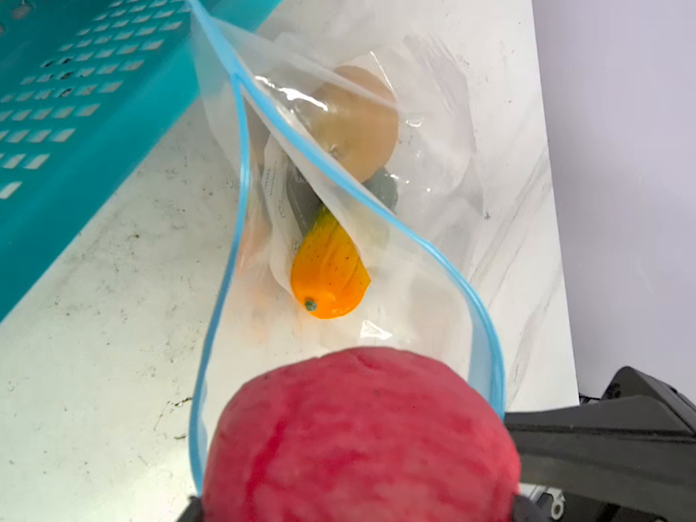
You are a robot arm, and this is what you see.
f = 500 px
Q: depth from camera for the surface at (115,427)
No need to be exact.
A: About 241mm
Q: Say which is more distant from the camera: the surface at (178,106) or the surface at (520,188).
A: The surface at (520,188)
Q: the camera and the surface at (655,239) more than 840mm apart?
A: No
